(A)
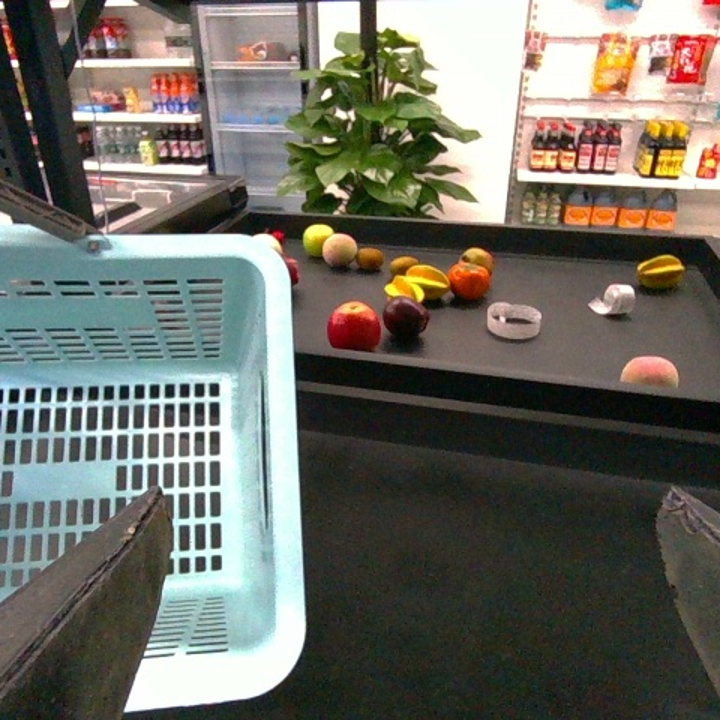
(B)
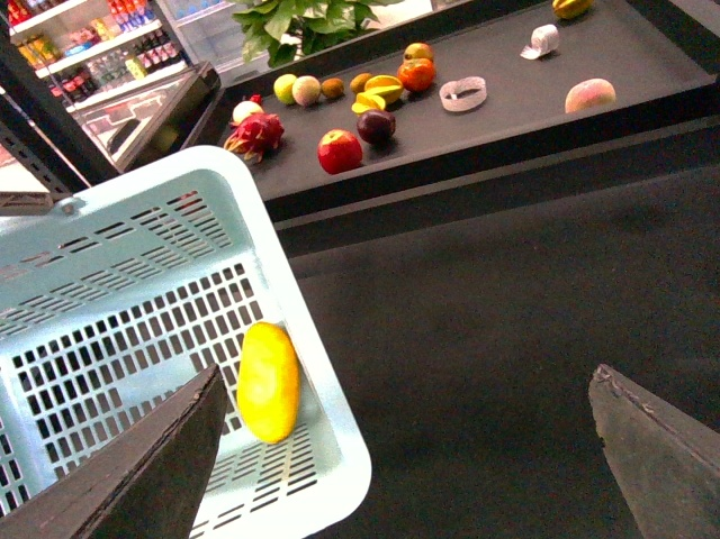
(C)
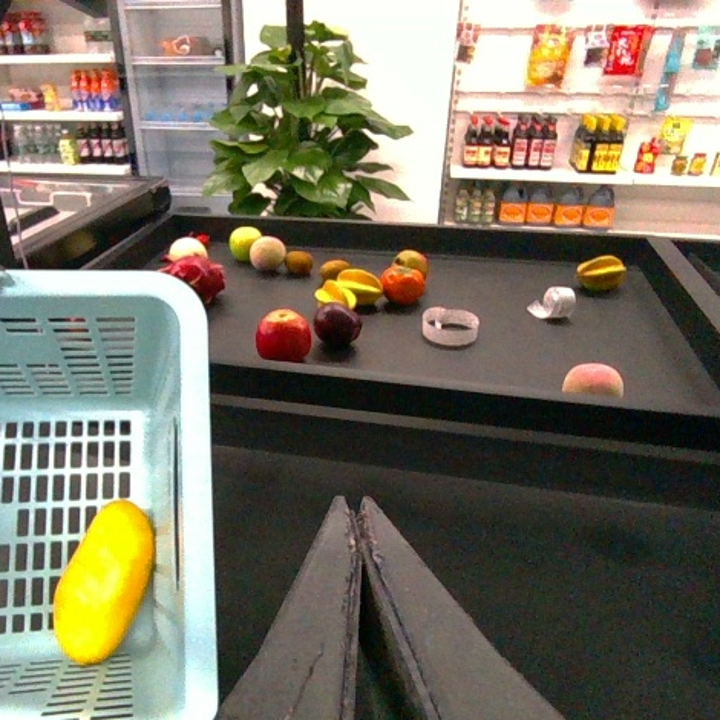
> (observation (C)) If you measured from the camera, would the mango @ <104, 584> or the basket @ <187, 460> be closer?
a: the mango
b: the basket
b
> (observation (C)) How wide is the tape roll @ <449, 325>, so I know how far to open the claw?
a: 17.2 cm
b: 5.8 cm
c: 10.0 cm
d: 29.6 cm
c
